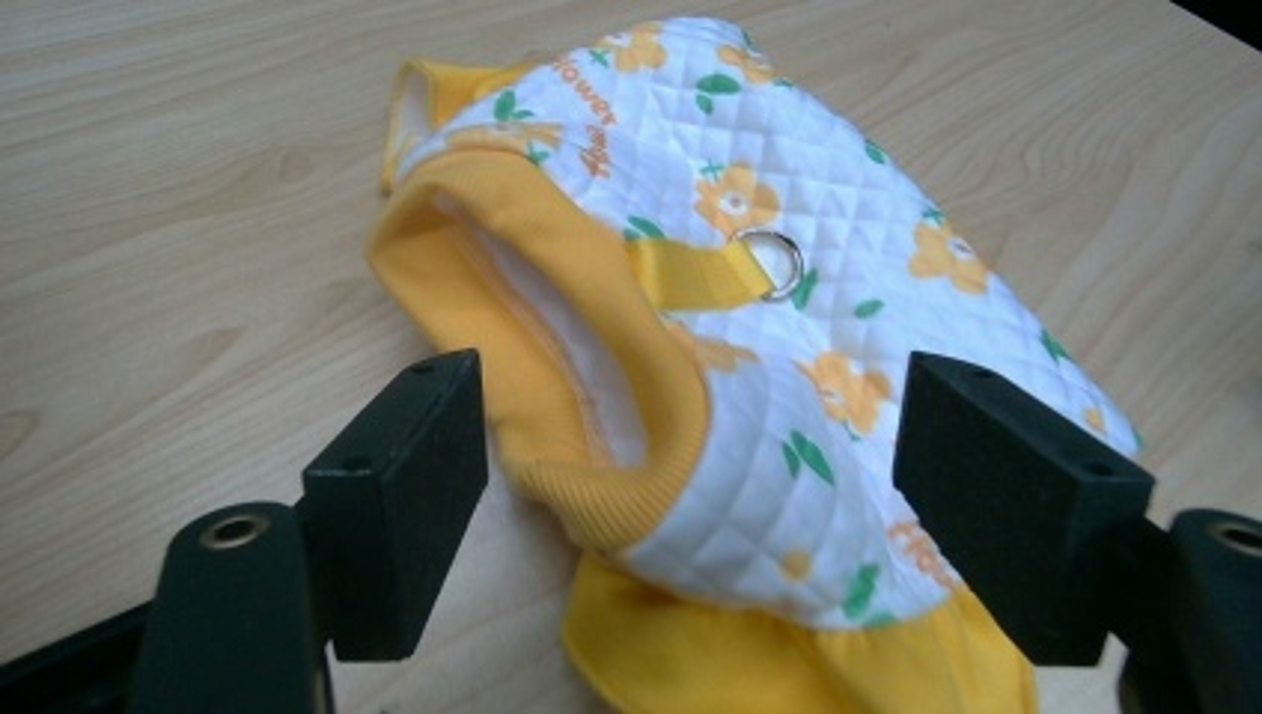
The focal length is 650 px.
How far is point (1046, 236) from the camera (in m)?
0.236
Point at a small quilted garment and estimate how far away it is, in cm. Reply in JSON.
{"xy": [656, 230], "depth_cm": 17.4}
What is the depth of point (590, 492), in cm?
12.8
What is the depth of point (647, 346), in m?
0.143
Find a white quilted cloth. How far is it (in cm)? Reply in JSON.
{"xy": [689, 147], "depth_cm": 20.8}
